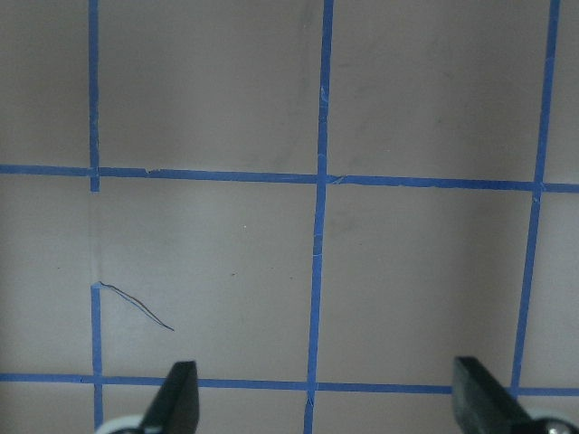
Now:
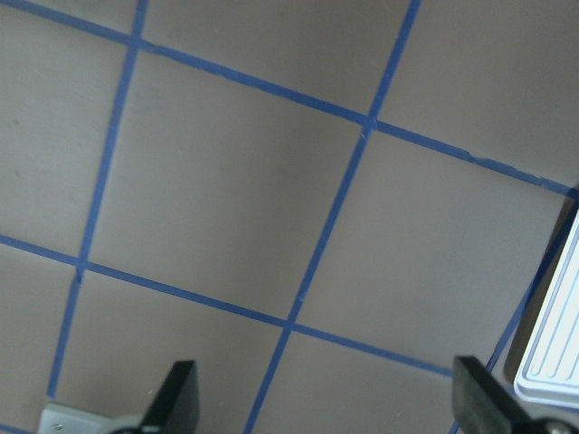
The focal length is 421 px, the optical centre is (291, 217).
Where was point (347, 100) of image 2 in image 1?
[513, 174]
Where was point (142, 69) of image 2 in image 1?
[332, 199]
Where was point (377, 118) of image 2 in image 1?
[543, 181]
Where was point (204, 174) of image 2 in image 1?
[403, 273]
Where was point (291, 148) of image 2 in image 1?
[475, 228]
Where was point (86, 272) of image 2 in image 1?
[316, 392]
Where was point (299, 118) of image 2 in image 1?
[476, 201]
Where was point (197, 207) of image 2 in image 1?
[403, 304]
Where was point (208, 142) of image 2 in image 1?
[401, 244]
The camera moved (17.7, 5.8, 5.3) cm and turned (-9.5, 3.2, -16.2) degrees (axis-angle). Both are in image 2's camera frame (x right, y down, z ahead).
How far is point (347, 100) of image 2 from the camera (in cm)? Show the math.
In image 1: (513, 174)
Lens distortion: small
With the camera's turn undone = (513, 174) rotated by (9.5, -3.2, 16.2) degrees = (501, 166)
Shift in x = 501 - 347 = 154 px
Pixels from centre = 501 - 291 = 210 px
Depth = (focal length * move right - pixels from centre * move ahead) / shift = (421 * 17.7 - 210 * 5.3) / 154 = (7451.7 - 1113) / 154 = 6338.7 / 154 = 41.2 cm
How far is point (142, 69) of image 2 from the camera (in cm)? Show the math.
In image 1: (332, 199)
Lens distortion: small
With the camera's turn undone = (332, 199) rotated by (9.5, -3.2, 16.2) degrees = (323, 138)
Shift in x = 323 - 142 = 181 px
Pixels from centre = 323 - 291 = 32 px
Depth = (focal length * move right - pixels from centre * move ahead) / shift = (421 * 17.7 - 32 * 5.3) / 181 = (7451.7 - 169.6) / 181 = 7282.1 / 181 = 40.2 cm
